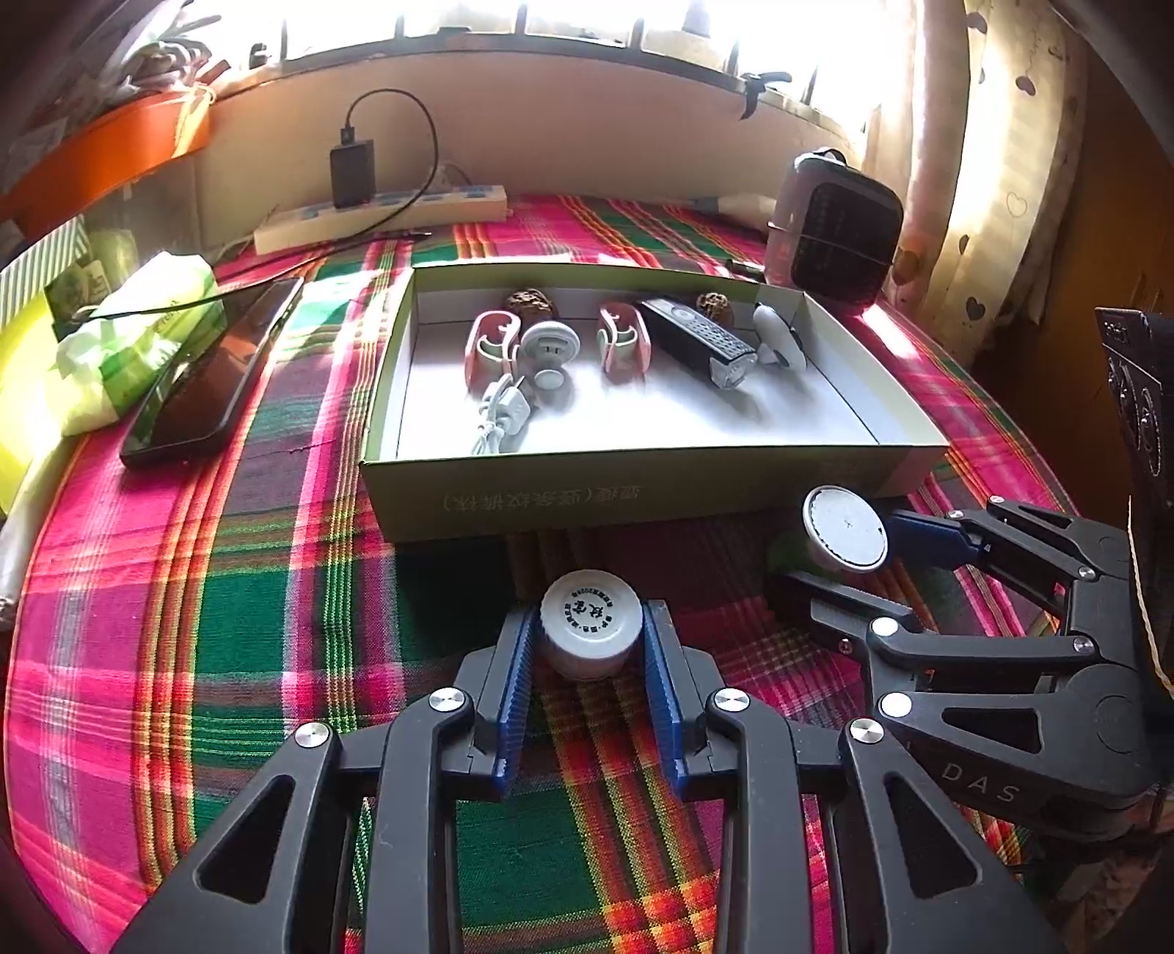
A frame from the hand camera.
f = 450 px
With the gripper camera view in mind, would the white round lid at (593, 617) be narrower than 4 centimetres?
yep
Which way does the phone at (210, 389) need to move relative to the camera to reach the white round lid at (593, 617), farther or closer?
closer
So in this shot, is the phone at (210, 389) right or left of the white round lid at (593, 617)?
left
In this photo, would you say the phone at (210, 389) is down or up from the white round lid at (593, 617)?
up
